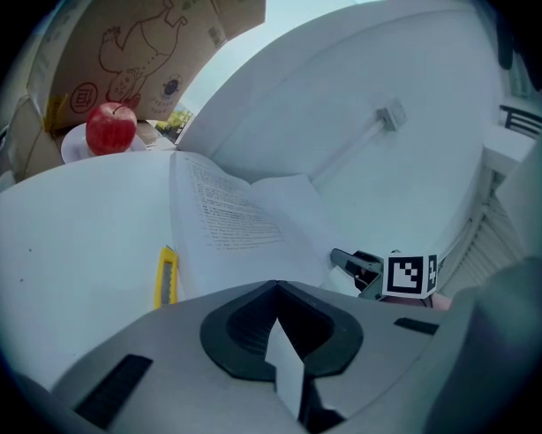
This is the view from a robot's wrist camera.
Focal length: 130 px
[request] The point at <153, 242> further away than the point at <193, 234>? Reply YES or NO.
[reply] NO
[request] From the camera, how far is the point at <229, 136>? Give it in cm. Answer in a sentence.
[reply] The range from the camera to the point at <229, 136> is 30.3 centimetres.
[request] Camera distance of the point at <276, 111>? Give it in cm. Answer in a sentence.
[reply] The z-distance from the camera to the point at <276, 111> is 28.5 centimetres.
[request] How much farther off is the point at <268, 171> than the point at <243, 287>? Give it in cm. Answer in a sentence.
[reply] The depth of the point at <268, 171> minus the depth of the point at <243, 287> comes out to 27.4 centimetres.
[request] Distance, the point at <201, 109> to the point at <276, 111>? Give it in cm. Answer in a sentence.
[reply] The real-world distance between the point at <201, 109> and the point at <276, 111> is approximately 18.4 centimetres.
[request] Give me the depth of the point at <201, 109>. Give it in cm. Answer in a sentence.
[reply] Looking through the camera, the point at <201, 109> is about 24.8 centimetres away.
